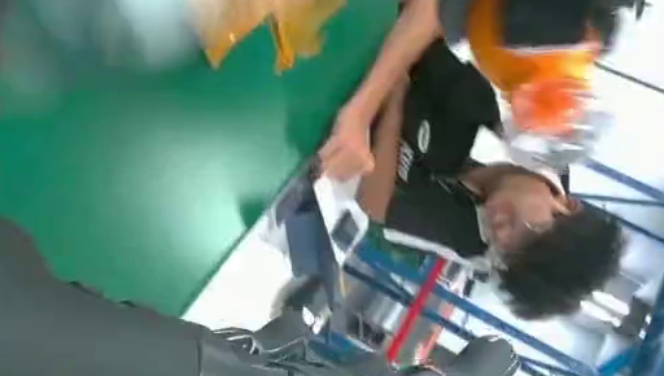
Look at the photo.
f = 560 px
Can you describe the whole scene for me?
The view is blurry and tilted, with a broad shiny green surface on the left and someone with dark curly hair and a black shirt on the right. Blurred orange shapes appear near the top, and dark grey mechanical parts run along the bottom. Blue and red bars stand out against a bright background.

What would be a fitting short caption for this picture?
Blurry, tilted workshop view

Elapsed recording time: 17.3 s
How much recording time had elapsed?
17.3 s

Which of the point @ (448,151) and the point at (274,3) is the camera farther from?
The point @ (448,151).

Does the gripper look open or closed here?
It's hard to tell, because the dark grey parts along the bottom edge don't clearly show whether the gripper is open or closed.

